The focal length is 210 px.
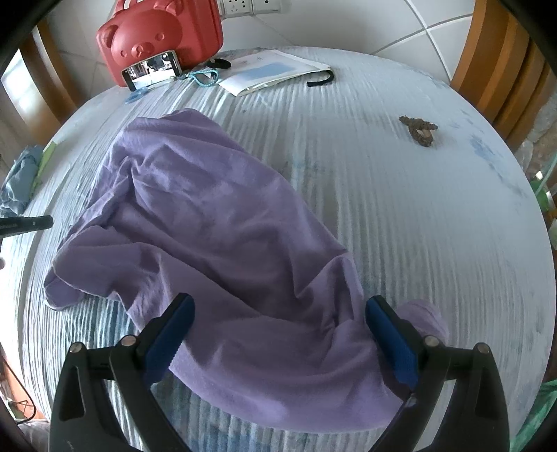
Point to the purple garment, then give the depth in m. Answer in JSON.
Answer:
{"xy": [216, 222], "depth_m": 0.171}

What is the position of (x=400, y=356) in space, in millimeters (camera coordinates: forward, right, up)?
(66, 51, -51)

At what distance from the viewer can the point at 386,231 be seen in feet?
0.571

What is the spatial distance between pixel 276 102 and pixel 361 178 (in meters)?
0.168

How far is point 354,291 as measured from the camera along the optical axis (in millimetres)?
119

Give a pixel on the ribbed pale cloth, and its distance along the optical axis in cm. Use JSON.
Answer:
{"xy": [400, 216], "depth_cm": 18.0}

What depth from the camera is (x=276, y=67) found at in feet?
1.013

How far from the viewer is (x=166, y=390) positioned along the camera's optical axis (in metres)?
0.124

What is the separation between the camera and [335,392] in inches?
3.28

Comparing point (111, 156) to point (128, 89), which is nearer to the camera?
point (111, 156)

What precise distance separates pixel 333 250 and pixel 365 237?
1.87 inches

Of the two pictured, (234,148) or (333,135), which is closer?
(234,148)

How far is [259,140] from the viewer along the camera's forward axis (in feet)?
0.745

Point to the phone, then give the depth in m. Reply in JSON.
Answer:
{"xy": [152, 72], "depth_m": 0.324}

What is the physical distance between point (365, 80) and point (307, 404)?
45.4 cm

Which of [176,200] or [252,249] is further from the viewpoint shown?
[176,200]

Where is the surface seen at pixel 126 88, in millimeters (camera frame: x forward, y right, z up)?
(394, -438, 420)

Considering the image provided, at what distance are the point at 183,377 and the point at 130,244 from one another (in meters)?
0.111

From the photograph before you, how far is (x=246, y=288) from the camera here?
141 millimetres

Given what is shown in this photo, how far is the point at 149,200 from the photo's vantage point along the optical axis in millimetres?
178
